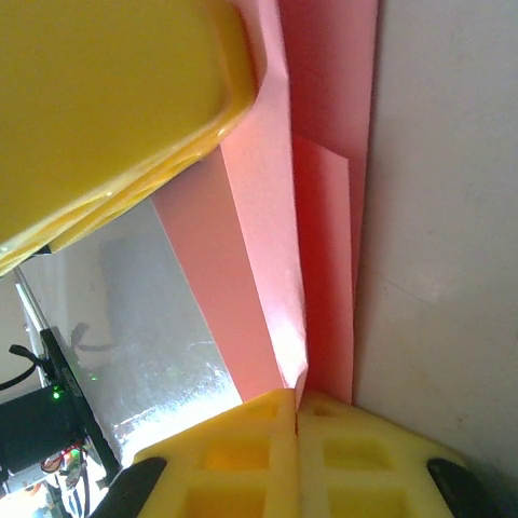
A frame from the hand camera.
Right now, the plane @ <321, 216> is 4.7 cm from the gripper tips.
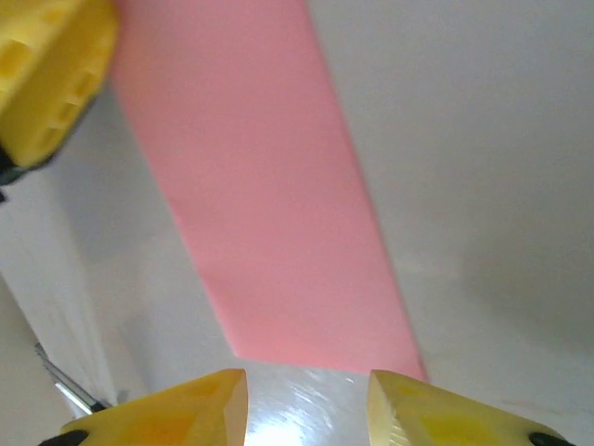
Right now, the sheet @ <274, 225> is 6.0 cm from the gripper tips.
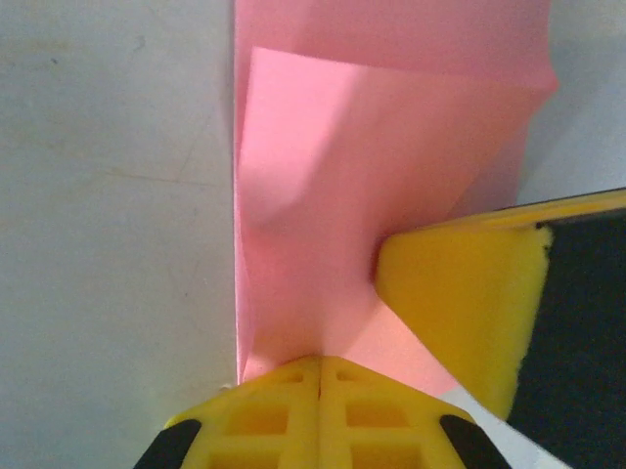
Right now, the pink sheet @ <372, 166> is 5.2 cm from the gripper tips.
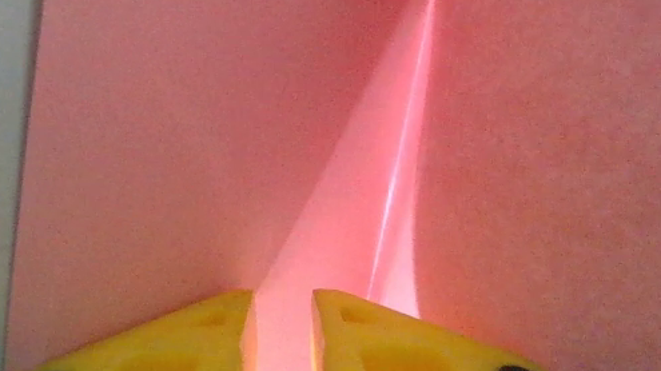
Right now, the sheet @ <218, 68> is 4.7 cm from the gripper tips.
